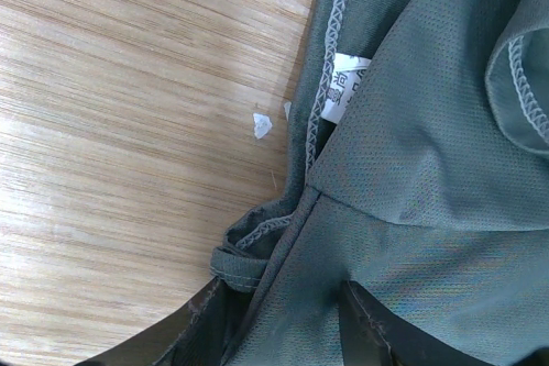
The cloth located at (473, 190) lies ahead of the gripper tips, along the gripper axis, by 2.7 cm.
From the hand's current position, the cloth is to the right.
